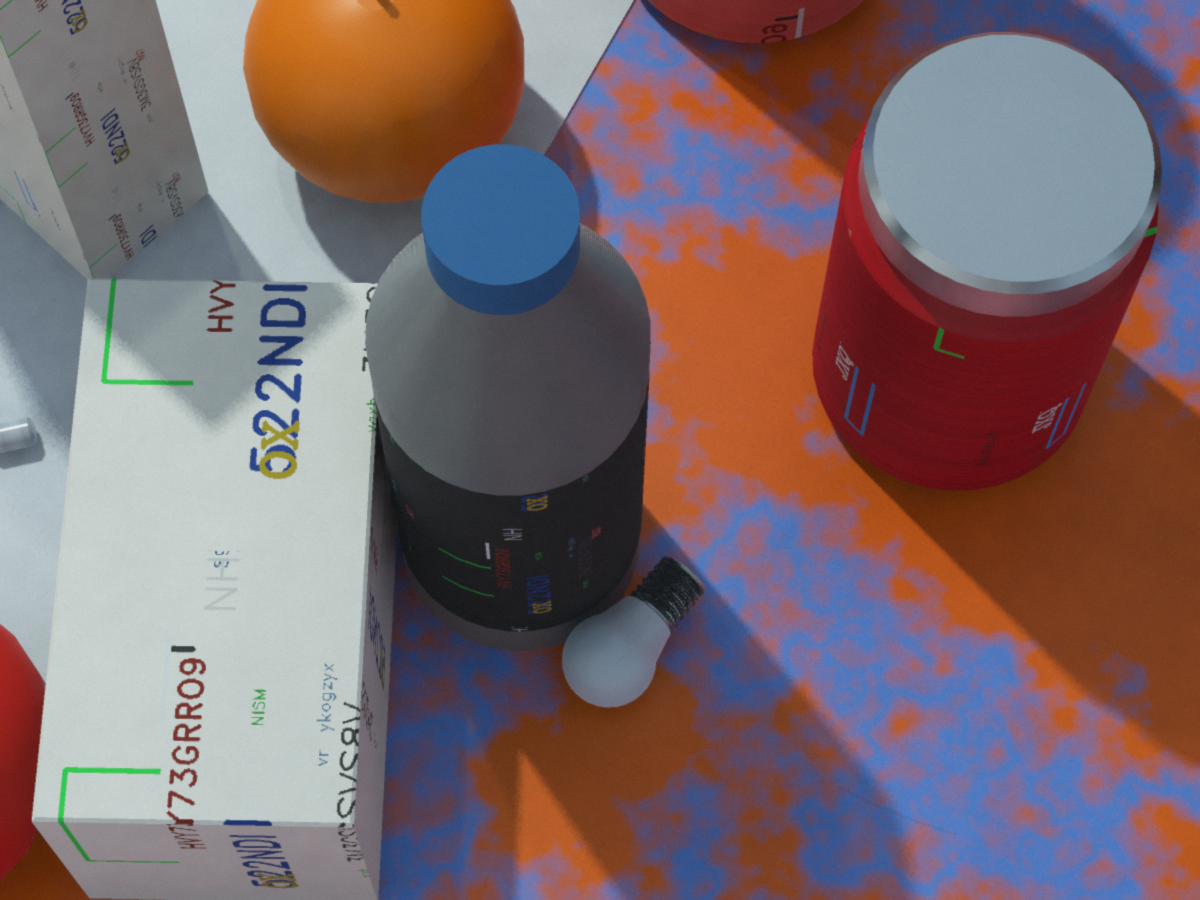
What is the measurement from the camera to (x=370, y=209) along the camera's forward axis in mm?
693

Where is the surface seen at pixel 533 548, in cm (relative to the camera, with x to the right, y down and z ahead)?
(-1.5, 2.2, 58.2)

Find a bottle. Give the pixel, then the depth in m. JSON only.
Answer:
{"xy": [512, 403], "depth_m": 0.526}

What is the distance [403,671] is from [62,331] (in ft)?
0.420

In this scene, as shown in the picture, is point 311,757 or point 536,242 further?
point 311,757

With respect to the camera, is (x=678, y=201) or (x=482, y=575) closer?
(x=482, y=575)

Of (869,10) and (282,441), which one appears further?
(869,10)

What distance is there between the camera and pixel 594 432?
538mm

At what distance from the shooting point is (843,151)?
0.701m

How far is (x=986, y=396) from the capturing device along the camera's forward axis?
0.604 meters

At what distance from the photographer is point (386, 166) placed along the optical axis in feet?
2.137

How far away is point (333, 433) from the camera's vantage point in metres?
0.590

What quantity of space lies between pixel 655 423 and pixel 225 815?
0.169 metres

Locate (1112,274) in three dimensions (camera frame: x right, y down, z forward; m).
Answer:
(0.111, -0.038, 0.571)

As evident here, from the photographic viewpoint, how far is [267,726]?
56.4 centimetres

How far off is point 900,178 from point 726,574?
5.03 inches

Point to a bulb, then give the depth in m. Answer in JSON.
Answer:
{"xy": [629, 636], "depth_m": 0.626}

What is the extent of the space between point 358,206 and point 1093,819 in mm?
244

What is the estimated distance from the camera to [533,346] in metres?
0.517
